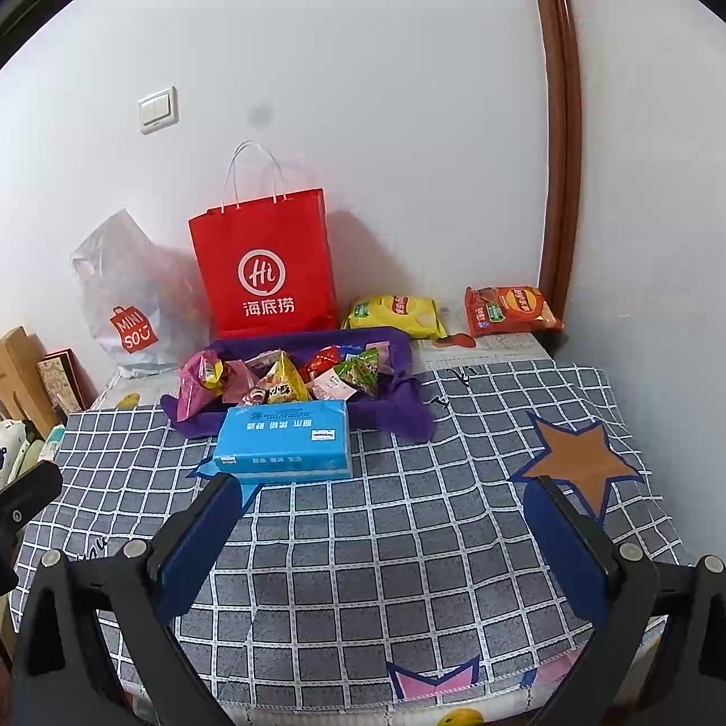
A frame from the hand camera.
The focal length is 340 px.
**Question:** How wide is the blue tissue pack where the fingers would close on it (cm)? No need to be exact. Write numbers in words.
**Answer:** nine centimetres

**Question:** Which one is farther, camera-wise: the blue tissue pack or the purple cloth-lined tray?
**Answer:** the purple cloth-lined tray

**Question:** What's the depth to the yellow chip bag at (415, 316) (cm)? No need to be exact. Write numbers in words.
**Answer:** sixty-three centimetres

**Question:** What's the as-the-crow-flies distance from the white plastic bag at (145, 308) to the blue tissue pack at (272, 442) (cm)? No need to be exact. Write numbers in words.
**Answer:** thirty-eight centimetres

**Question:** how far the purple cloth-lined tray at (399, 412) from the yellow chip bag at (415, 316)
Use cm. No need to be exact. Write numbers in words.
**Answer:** twenty-six centimetres

